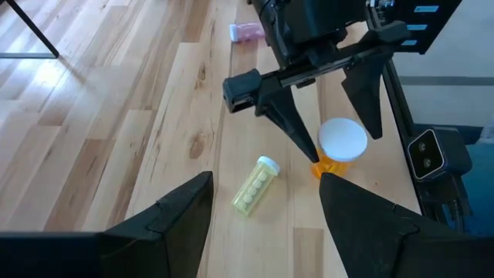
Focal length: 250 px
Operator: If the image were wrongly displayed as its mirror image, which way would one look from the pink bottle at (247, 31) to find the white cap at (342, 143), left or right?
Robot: left
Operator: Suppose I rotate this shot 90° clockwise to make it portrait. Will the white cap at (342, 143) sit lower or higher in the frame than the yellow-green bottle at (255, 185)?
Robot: lower
